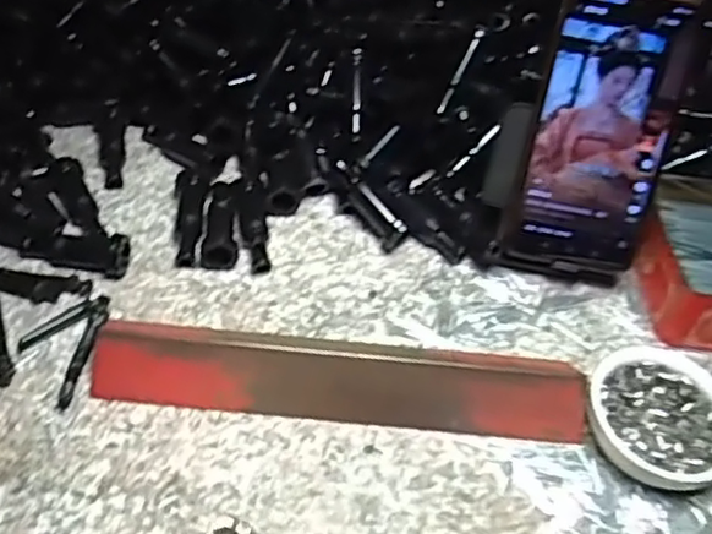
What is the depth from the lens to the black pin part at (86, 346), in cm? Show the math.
Opposite edges: (106, 296), (57, 409)
True size across the line of sight ≈ 6.7 cm
Apparent size = √((106 − 57)² + (409 − 296)²) = 123 px
Focal length ≈ 760 px
Distance = focal length × true size ÷ apparent size = 760 × 6.7 ÷ 123 = 41.4 cm
